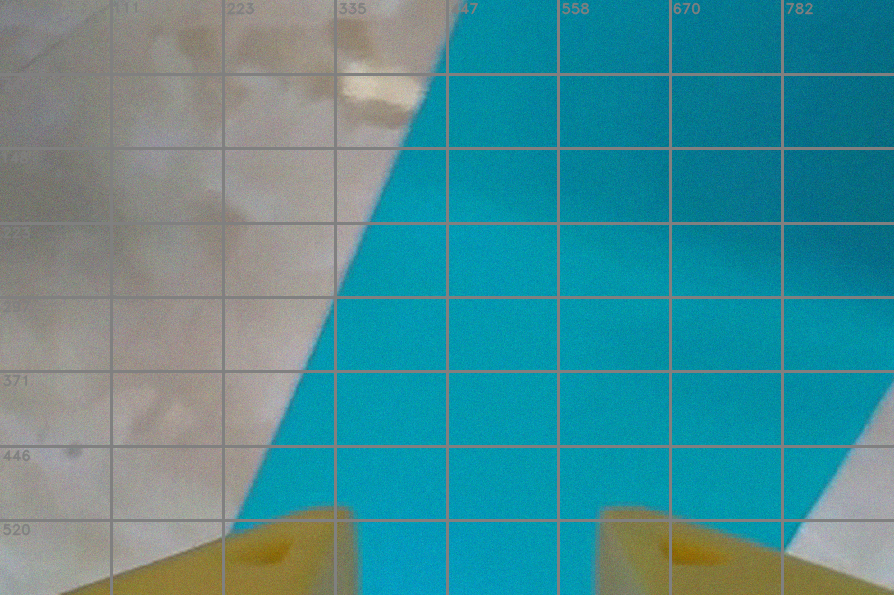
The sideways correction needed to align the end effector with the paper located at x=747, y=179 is 4.5 cm to the right.
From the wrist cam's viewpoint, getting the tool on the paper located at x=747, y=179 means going up.
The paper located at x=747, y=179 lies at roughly 15.0 cm from the camera.
